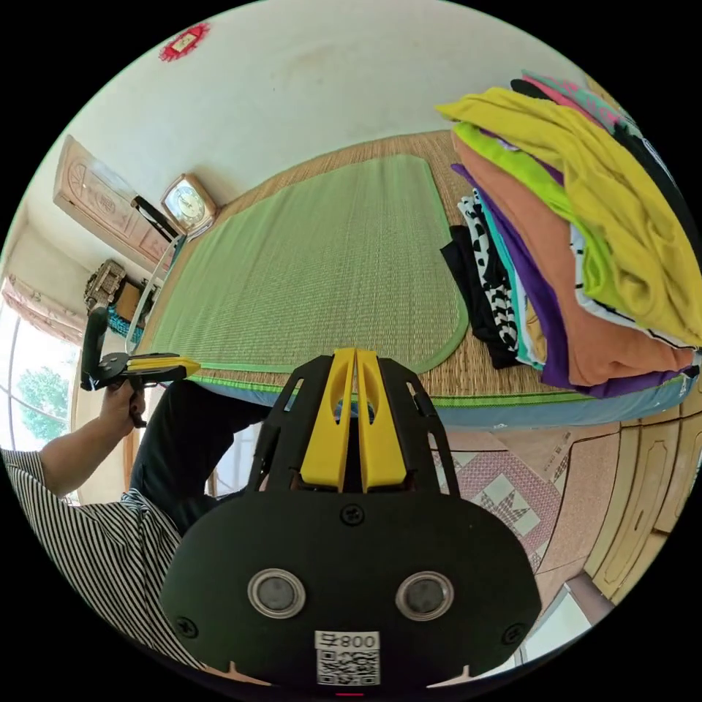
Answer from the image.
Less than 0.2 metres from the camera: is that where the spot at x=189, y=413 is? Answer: no
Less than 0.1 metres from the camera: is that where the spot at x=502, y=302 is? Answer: no
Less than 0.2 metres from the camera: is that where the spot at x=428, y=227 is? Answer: no
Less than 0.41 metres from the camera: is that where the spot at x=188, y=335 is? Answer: no
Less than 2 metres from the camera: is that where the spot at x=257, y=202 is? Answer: yes
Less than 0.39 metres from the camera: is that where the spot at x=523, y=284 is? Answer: yes
